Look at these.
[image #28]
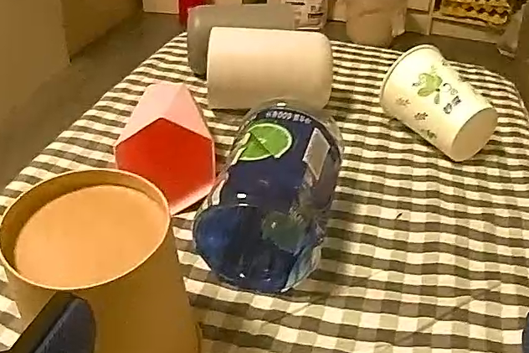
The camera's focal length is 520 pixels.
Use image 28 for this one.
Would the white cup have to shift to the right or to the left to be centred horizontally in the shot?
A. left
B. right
A
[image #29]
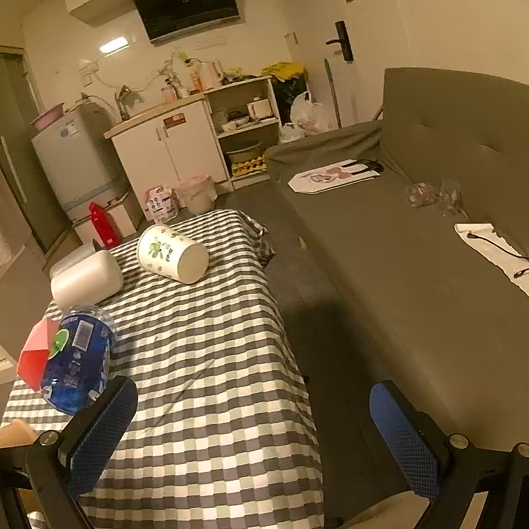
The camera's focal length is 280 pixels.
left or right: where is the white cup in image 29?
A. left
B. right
A
